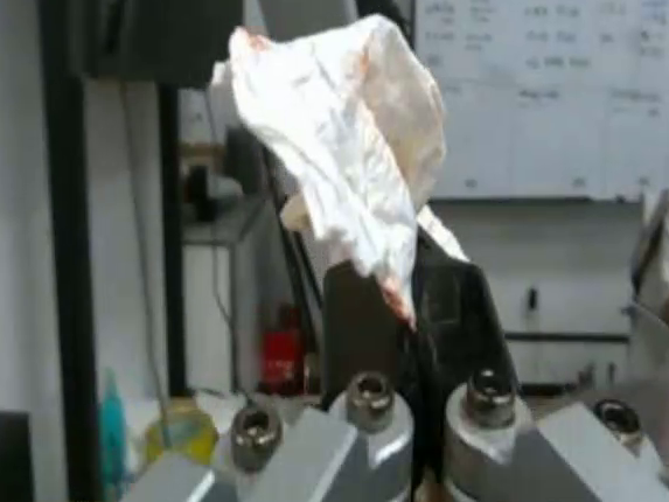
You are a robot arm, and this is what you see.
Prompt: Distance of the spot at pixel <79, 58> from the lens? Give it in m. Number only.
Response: 0.73

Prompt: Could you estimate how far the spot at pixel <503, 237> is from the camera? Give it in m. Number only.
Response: 2.97

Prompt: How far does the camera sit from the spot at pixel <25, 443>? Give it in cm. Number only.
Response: 69

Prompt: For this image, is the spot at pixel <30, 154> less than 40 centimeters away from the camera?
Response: No

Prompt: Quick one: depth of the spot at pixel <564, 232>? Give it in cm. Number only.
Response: 298

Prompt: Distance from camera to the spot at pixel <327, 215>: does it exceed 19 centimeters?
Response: No

